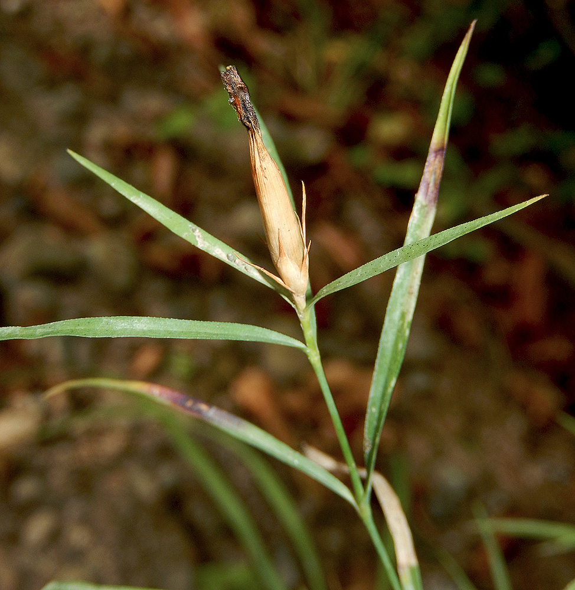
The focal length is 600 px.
longest extent of the curved green leaf at (x=409, y=275) - 3 in
the dried seed capsule at (x=273, y=198) depth (from camera) - 3 in
